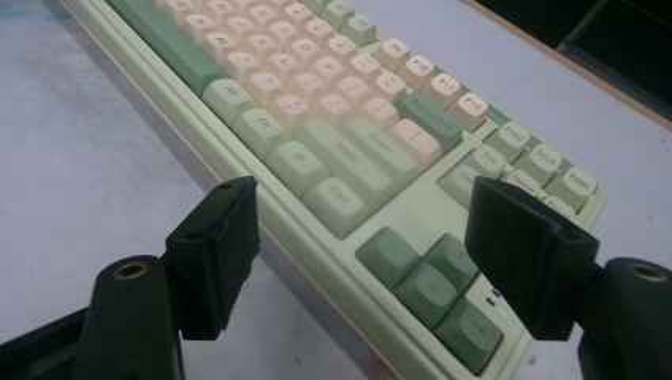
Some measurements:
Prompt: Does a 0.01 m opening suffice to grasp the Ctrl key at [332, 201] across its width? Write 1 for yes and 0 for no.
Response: 0

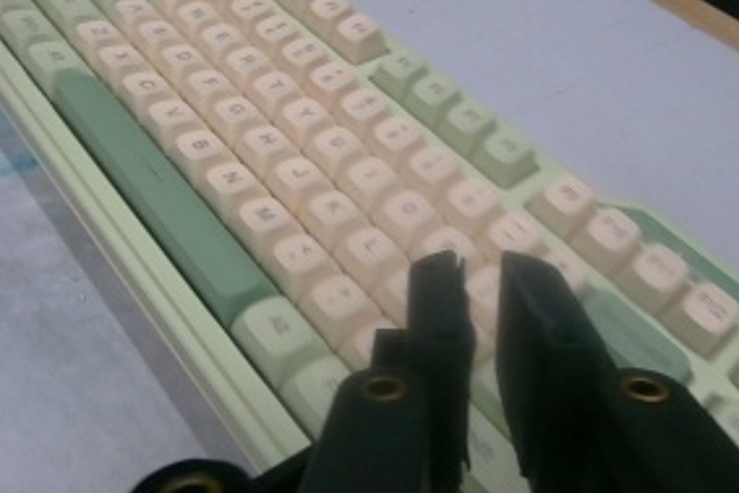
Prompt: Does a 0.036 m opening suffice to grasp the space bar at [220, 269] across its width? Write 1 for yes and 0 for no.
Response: 1

